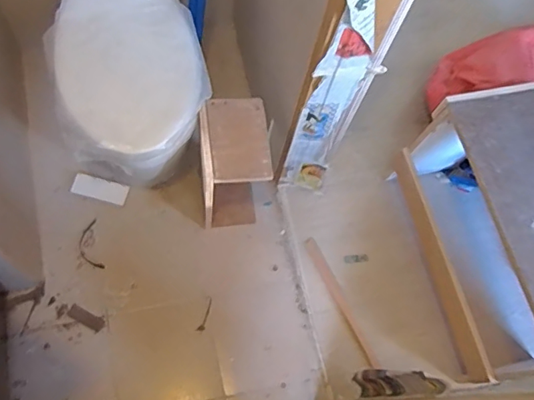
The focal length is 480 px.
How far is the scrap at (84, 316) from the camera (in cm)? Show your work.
Edges: (69, 308), (104, 327)
Actual size ≈ 12.1 cm
Size in the image = √((104 - 69)² + (327 - 308)²) = 40 px
Distance from the camera = focal length × actual size / size in the image = 480 × 12.1 / 40 = 145.2 cm
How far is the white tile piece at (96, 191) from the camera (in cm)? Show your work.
Edges: (73, 182), (127, 197)
Actual size ≈ 18.2 cm
Size in the image = √((127 - 73)² + (197 - 182)²) = 56 px
Distance from the camera = focal length × actual size / size in the image = 480 × 18.2 / 56 = 156.0 cm
